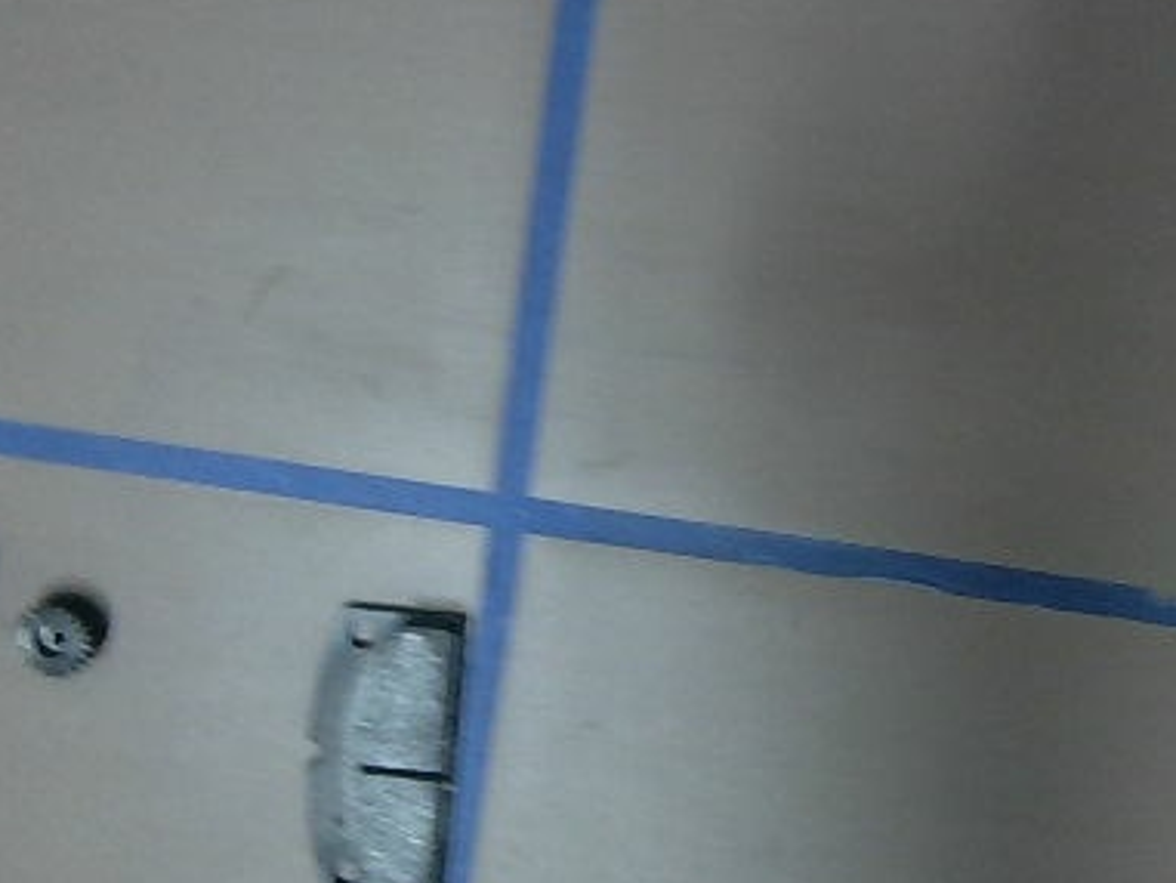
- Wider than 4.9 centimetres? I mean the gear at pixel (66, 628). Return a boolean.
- false
